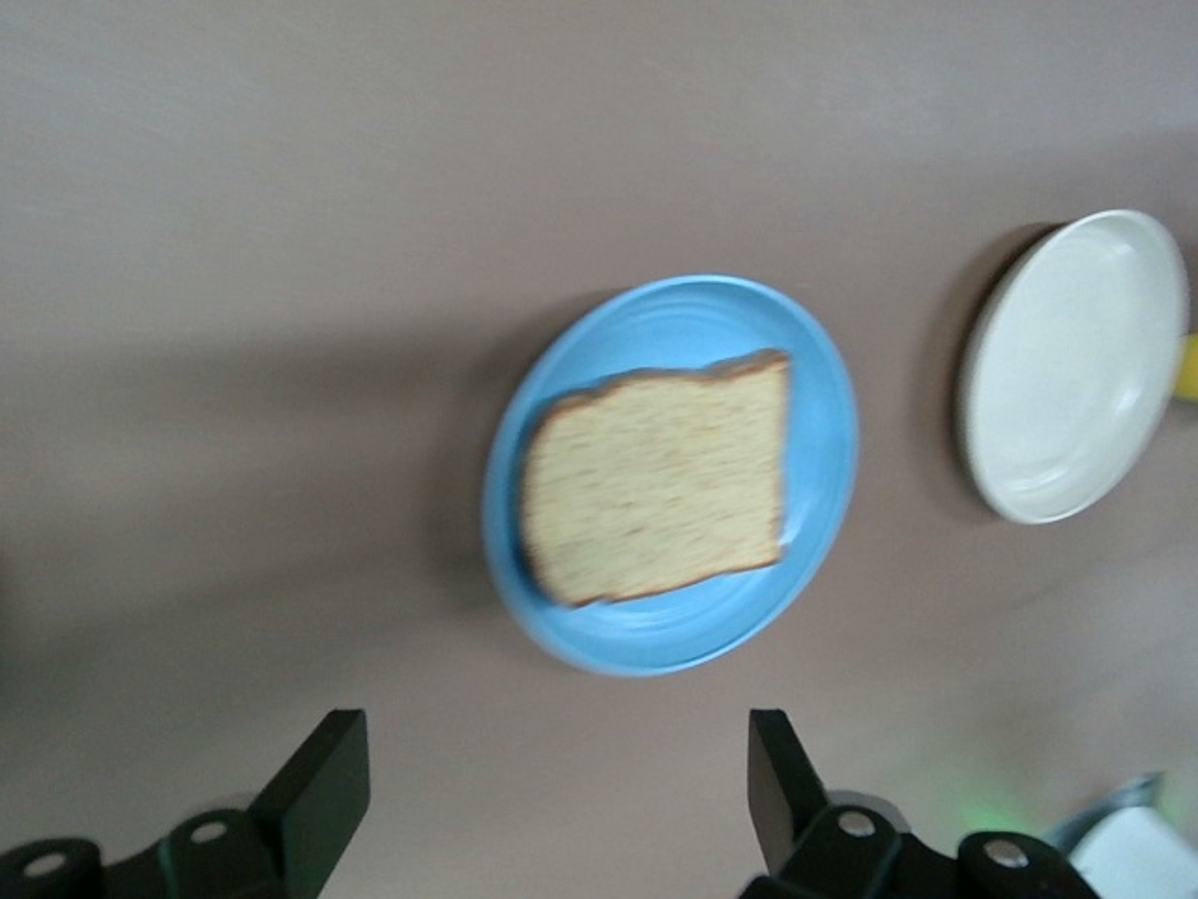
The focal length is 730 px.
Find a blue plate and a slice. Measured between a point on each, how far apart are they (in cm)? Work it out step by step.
Blue plate: at (693, 319), depth ~ 34.7 cm
Slice: at (650, 487), depth ~ 34.9 cm
Gap across the image ~ 8.3 cm
Depth gap = 34.9 - 34.7 = 0.2 cm
Distance = sqrt(gap across the image**2 + depth gap**2) = sqrt(8.3**2 + 0.2**2) = 8.3 cm
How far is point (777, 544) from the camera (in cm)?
39.5
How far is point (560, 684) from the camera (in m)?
0.382
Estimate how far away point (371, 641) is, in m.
0.329
